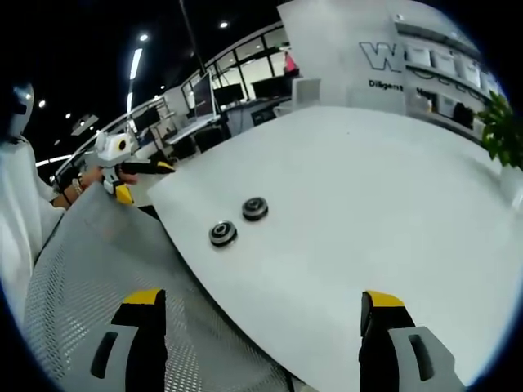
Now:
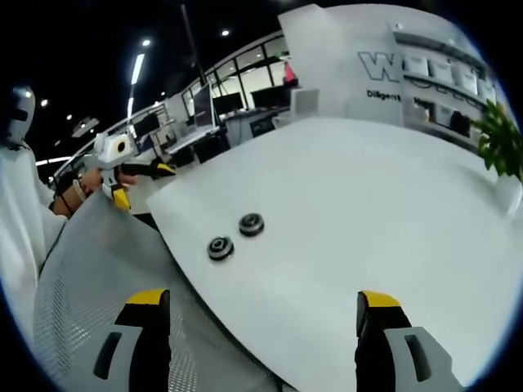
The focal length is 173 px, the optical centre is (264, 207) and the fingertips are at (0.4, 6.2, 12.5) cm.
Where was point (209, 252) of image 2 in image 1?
[211, 238]
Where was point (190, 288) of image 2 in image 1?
[193, 279]
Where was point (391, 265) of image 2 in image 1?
[395, 257]
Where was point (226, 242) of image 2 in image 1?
[229, 228]
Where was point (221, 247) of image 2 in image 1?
[224, 233]
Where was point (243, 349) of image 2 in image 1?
[249, 340]
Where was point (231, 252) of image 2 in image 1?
[234, 237]
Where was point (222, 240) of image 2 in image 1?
[225, 225]
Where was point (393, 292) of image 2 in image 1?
[396, 290]
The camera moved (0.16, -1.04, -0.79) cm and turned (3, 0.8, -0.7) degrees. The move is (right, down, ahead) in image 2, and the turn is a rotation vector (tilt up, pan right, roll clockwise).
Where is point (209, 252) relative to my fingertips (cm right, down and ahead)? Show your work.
Match in image 1: (211, 238)
Lens distortion: small
Without the rotation = (211, 238) rotated by (-3, -0.8, 0.7) degrees = (207, 247)
Shift in y = 247 - 252 = -5 px, too small to triangulate
Depth by eye: about 25.6 cm
Right of the camera: about -8.6 cm
Down from the camera: about 7.1 cm
Offset = (right, down, depth) - fingertips = (-8.6, 7.1, 25.6) - (0.4, 6.2, 12.5) = (-9.0, 0.9, 13.1) cm
Between the fingers? no
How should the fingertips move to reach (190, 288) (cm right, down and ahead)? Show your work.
Match in image 1: (193, 279)
Lens distortion: too large to triangulate
Depth by eye: about 23.9 cm
Right of the camera: about -11.8 cm
Down from the camera: about 13.1 cm
Offset = (right, down, depth) - fingertips = (-11.8, 13.1, 23.9) - (0.4, 6.2, 12.5) = (-12.2, 6.9, 11.4) cm
Between the fingers? no
